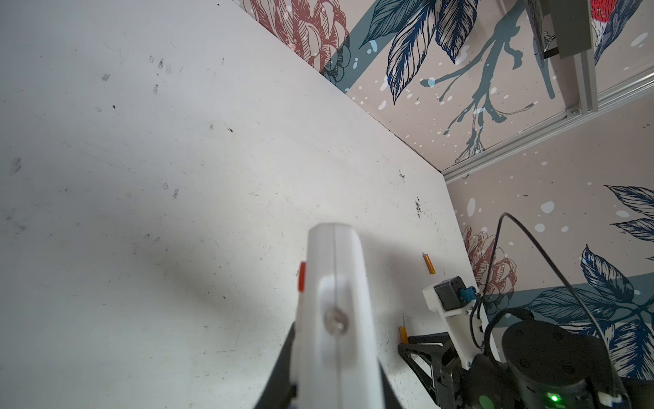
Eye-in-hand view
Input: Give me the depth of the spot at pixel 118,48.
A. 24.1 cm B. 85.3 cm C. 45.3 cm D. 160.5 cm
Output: A
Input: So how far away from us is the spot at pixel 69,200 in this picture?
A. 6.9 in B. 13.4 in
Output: A
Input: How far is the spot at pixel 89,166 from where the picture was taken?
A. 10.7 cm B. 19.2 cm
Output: B
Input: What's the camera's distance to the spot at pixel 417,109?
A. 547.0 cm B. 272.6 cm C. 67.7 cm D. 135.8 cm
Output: C
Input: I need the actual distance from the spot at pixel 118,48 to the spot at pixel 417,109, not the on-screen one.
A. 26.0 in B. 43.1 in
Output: A
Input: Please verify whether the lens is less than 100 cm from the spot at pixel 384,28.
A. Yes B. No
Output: A
